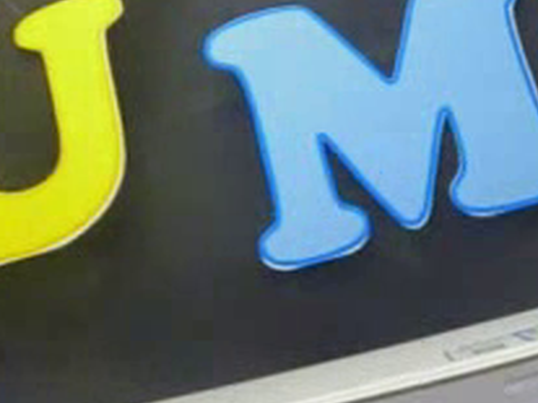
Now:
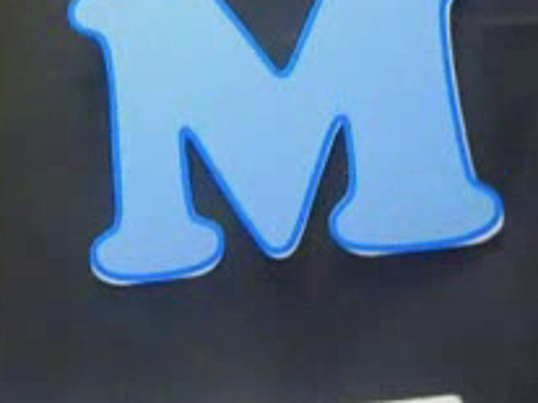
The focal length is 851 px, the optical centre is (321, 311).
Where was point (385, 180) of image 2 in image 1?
[489, 154]
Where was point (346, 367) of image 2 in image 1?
[483, 308]
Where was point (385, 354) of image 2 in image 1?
[513, 294]
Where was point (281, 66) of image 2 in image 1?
[389, 74]
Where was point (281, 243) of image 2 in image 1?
[415, 216]
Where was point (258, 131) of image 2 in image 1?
[380, 128]
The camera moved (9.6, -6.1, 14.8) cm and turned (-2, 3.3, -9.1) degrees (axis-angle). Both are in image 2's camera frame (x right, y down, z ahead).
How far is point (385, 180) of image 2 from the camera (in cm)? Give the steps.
Same point in image 1: (489, 154)
Lens distortion: too large to triangulate
Depth by eye ≈ 65.1 cm
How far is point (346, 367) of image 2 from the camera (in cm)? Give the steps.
Same point in image 1: (483, 308)
Lens distortion: too large to triangulate
Depth by eye ≈ 65.6 cm
